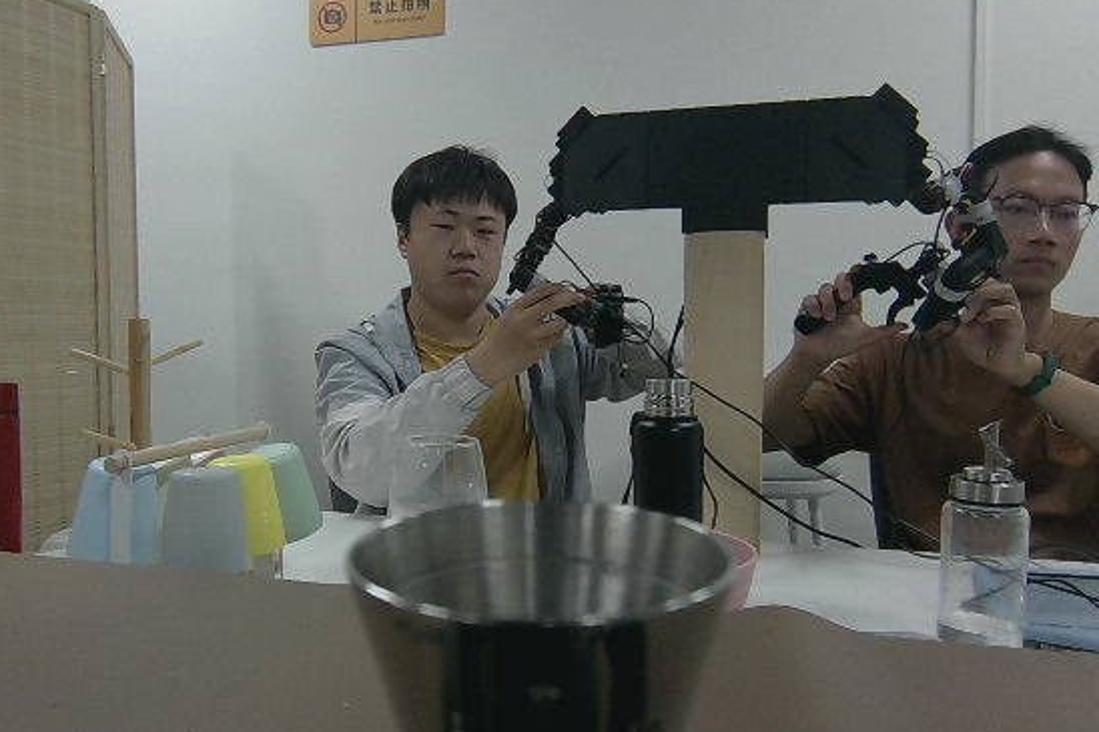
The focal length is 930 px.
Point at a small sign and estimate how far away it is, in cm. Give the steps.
Position in the image: (384, 13)
Opposite edges: (309, 20), (443, 6)
Span in the image = sqrt((443 - 309)**2 + (20 - 6)**2) = 135 px
Actual span ~ 39.2 cm
Distance from the camera = focal length * actual span / span in the image = 930 * 39.2 / 135 = 270.0 cm
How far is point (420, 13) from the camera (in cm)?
256.4
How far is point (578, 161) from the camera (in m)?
1.179
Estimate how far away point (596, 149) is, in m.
1.168
